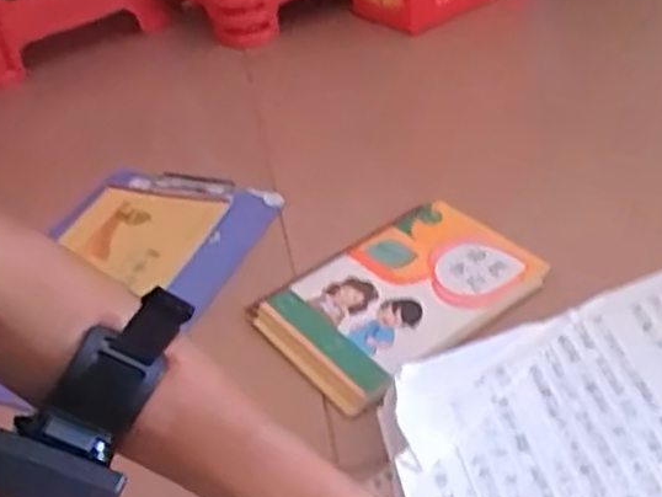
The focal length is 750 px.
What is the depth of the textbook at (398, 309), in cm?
63.4
